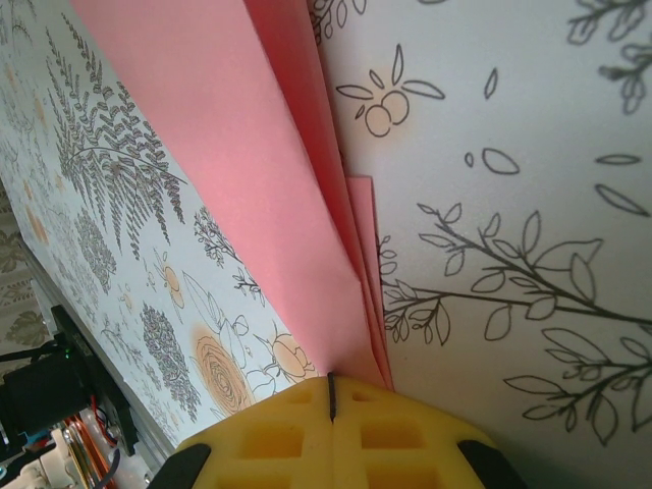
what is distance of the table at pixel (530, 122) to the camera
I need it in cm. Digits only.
4.7
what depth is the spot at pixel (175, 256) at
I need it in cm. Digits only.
14.4
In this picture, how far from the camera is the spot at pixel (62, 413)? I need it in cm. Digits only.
36.8
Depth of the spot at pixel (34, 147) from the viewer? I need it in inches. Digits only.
10.7
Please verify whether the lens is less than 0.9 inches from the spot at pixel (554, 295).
no
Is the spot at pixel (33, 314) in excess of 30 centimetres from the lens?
yes
